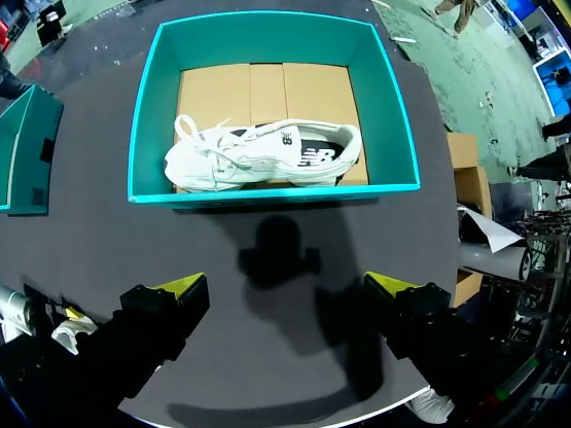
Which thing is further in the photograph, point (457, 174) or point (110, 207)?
point (457, 174)

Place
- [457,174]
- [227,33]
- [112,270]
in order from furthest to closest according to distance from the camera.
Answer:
[457,174]
[112,270]
[227,33]

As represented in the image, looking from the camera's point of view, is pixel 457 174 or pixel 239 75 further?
pixel 457 174

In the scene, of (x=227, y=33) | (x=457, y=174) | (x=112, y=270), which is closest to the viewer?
(x=227, y=33)

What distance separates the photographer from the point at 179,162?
277mm

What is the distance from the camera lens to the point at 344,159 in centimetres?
26.4

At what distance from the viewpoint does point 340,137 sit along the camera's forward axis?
29.2cm

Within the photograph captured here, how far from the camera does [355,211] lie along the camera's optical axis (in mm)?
382

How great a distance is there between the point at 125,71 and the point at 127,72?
0.01 metres

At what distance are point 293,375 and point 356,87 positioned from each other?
1.958 ft

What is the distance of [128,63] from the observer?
1.078 feet

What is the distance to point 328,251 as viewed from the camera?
375 millimetres

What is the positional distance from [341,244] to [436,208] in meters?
0.25

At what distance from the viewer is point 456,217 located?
1.377 ft

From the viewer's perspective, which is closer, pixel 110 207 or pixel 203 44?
pixel 203 44

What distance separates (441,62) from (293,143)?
2.34m

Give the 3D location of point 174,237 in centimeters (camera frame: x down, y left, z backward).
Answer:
(4.2, 19.2, -34.3)

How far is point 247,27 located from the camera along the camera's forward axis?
0.26 meters

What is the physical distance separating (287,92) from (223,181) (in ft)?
0.74

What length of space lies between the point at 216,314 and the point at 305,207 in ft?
0.81

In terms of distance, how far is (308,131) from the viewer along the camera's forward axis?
29.8 centimetres

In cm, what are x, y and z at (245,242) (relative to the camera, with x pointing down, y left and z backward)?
(4.7, 6.7, -35.8)

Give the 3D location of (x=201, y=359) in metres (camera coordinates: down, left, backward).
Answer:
(0.293, 0.166, -0.340)
